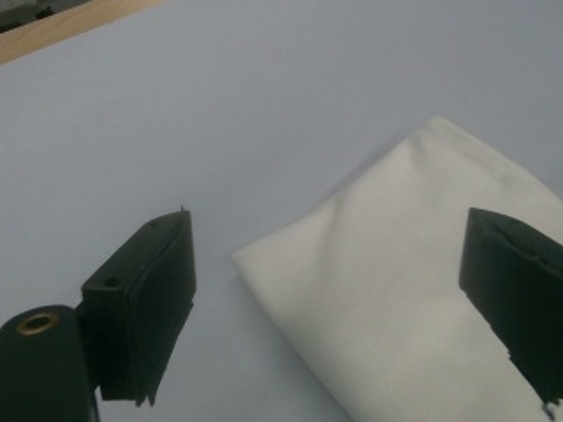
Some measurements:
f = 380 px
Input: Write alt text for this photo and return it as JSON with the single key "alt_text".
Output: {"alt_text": "A white cloth lying on a pale grey-blue surface, seen between the dark fingers of a gripper."}
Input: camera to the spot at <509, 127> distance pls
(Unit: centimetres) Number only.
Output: 24.0
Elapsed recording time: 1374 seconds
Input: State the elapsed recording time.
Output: 1374 seconds
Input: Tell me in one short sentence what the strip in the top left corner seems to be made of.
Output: It seems to be made of light-coloured wood.
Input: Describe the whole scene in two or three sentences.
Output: A plain white piece of fabric lies on a smooth, pale grey-blue surface, running out of view at the lower right. Dark gripper fingers reach in from the left and right edges. A light wooden strip crosses the top left corner, with something dark beyond it.
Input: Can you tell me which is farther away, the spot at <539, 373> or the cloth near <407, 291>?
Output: cloth near <407, 291>
